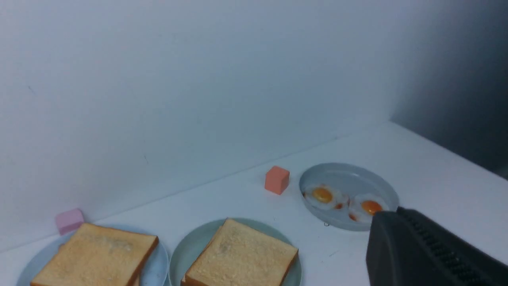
Scanning the photo from the right edge inward, does the fried egg at (367,203) show up later than the orange cube at (278,175)?
No.
Hauling the orange cube at (278,175) over to the fried egg at (367,203), which side of the orange cube at (278,175) is the leading side, left or right?
Right.
